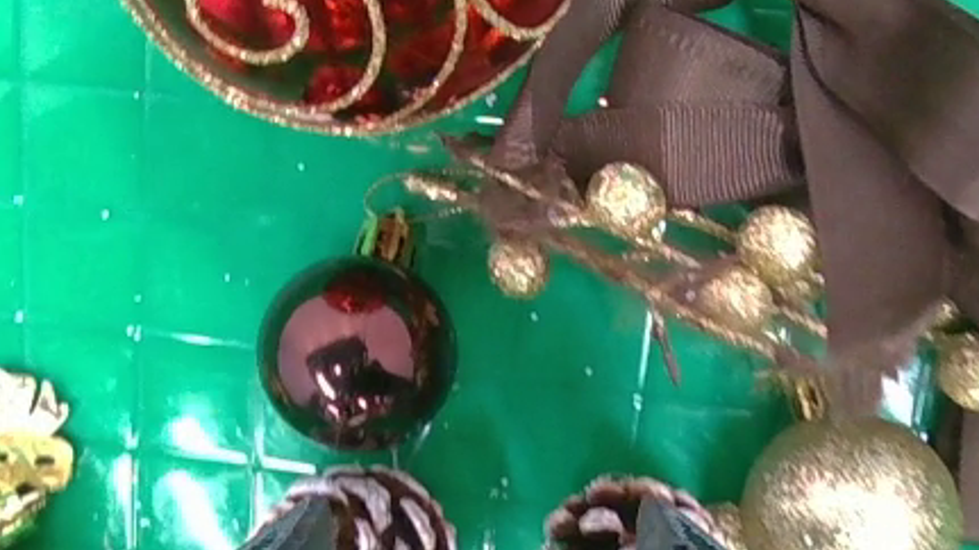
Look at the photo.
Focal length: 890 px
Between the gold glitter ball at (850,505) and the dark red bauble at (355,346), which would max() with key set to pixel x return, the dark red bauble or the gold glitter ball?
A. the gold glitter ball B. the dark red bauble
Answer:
A
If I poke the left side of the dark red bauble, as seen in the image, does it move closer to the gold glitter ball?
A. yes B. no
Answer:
A
